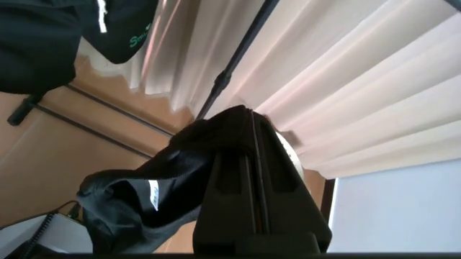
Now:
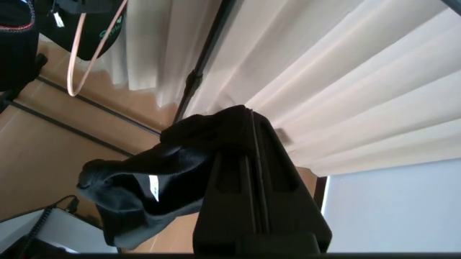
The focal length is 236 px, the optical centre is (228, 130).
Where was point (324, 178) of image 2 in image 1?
[332, 180]
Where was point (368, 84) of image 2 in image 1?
[378, 87]
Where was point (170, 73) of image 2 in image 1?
[185, 77]
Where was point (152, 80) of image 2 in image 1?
[167, 84]
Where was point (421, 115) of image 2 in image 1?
[428, 116]
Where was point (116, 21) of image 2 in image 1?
[145, 28]
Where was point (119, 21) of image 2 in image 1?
[147, 28]
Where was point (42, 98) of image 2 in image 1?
[64, 101]
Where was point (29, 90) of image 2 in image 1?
[51, 94]
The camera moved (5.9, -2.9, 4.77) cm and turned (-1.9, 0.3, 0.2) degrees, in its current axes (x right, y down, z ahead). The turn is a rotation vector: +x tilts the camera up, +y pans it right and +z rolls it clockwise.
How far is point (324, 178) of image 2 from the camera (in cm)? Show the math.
Same point in image 1: (332, 180)
Lens distortion: small
With the camera's turn undone = (332, 180) rotated by (1.9, -0.3, -0.2) degrees = (330, 171)
Parallax in y = 171 - 178 = -7 px, too small to triangulate
Depth by eye: about 152.9 cm
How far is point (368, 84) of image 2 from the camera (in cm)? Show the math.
Same point in image 1: (378, 87)
Lens distortion: small
With the camera's turn undone = (378, 87) rotated by (1.9, -0.3, -0.2) degrees = (377, 78)
Parallax in x = 377 - 368 = 9 px, too small to triangulate
Depth by eye: about 75.4 cm
